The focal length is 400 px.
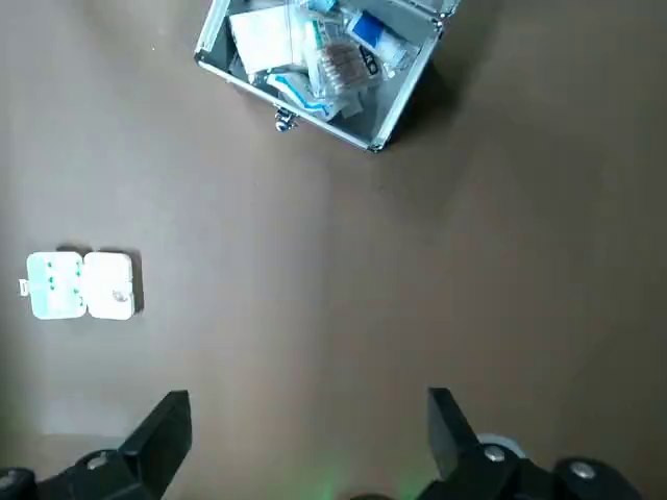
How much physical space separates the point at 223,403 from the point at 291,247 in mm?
306

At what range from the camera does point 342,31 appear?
20.89 inches

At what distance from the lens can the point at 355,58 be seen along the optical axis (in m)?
0.54

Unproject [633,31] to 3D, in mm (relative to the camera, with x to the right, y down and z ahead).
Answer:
(396, -293, 534)

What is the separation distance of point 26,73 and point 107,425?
60.0 cm

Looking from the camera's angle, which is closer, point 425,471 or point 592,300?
point 592,300

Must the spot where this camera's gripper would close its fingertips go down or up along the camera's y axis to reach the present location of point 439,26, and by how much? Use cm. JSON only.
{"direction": "up", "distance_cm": 30.3}

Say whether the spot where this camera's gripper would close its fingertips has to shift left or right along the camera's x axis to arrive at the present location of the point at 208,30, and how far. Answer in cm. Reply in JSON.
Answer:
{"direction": "left", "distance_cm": 13.9}

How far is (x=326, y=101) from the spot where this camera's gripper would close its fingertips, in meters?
0.43

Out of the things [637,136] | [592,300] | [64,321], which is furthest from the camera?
[64,321]

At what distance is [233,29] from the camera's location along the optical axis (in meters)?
0.48

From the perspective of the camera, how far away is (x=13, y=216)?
0.66 m

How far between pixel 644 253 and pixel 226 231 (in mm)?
631

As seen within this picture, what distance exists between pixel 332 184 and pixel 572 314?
1.378 ft

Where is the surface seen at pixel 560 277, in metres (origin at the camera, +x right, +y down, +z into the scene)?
(0.342, 0.039, 0.609)

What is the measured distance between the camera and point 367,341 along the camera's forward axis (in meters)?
0.65

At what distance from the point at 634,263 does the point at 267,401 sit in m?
0.62

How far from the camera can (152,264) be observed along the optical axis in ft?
2.15

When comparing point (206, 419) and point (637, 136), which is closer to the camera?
point (637, 136)

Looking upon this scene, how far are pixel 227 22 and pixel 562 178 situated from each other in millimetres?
498

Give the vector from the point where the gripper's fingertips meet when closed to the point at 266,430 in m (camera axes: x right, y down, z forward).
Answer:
(-0.111, 0.259, 0.548)

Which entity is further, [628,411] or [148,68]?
[628,411]

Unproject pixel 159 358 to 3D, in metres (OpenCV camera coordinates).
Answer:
(-0.300, 0.184, 0.689)

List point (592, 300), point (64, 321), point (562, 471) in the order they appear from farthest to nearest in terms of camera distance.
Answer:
point (64, 321) → point (592, 300) → point (562, 471)

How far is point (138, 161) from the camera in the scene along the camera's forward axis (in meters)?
0.62

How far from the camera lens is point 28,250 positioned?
667 millimetres

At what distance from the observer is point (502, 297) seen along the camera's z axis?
24.52 inches
